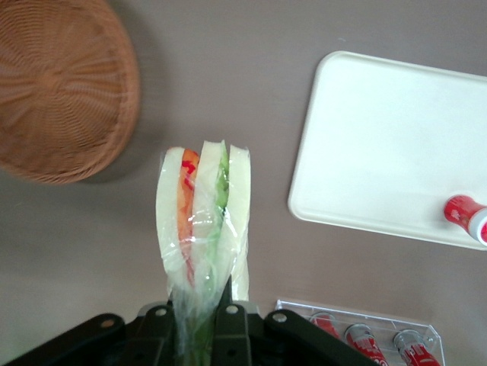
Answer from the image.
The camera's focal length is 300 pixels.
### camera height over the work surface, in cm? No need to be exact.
47

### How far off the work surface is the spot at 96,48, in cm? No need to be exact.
2

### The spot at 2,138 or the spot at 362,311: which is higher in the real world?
spot at 2,138

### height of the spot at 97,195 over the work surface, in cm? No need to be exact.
0

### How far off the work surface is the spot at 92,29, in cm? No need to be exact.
2

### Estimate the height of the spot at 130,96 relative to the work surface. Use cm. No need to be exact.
6

